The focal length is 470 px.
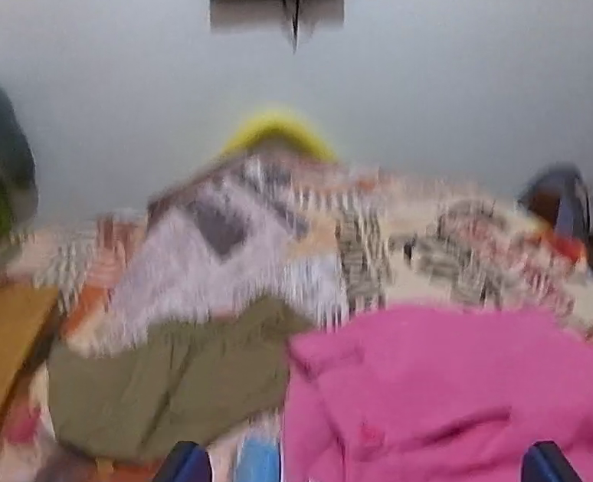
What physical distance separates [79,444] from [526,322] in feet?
1.58

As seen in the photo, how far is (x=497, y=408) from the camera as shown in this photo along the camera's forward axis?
318 mm

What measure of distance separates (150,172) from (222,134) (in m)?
0.28

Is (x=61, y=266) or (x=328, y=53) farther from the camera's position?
(x=328, y=53)

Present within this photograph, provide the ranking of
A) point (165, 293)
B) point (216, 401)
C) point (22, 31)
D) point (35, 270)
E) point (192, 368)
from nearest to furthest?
point (216, 401) < point (192, 368) < point (165, 293) < point (35, 270) < point (22, 31)

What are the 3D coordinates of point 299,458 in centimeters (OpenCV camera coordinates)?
(-0.1, 14.7, 29.7)

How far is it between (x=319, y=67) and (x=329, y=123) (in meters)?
0.20

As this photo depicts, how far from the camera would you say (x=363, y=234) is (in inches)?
28.29

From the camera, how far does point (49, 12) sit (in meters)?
1.31

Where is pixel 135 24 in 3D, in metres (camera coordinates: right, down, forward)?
(-0.538, -0.718, 1.368)

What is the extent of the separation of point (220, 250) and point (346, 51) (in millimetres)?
1013

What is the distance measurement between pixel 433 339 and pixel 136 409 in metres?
0.30

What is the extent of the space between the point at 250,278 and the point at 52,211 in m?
1.30

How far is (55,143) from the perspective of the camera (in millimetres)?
1509

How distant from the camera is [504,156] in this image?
5.291 ft

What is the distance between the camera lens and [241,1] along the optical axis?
1361 mm

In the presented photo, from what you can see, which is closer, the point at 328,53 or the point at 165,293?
the point at 165,293

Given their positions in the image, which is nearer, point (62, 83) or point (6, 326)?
point (6, 326)

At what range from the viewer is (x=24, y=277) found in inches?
33.52

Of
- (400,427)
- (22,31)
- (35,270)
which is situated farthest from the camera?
(22,31)

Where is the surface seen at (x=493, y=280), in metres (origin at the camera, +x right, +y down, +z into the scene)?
(0.255, 0.046, 0.576)

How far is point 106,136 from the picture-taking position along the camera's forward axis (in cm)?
151.6

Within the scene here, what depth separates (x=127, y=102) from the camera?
1475 mm
